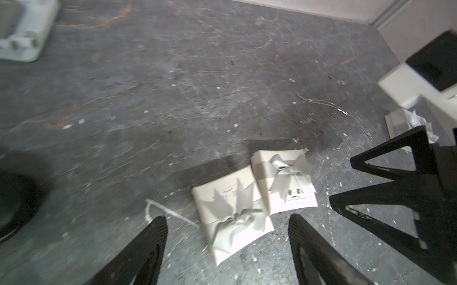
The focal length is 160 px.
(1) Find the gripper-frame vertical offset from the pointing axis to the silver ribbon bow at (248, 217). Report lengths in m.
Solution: Down: 0.064m
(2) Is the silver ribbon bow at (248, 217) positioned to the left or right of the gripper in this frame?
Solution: Right
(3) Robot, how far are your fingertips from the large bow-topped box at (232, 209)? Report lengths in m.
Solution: 0.085m
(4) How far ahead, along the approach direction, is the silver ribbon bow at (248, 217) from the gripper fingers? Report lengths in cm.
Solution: 5.5cm
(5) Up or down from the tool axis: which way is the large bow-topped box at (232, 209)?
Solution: Down
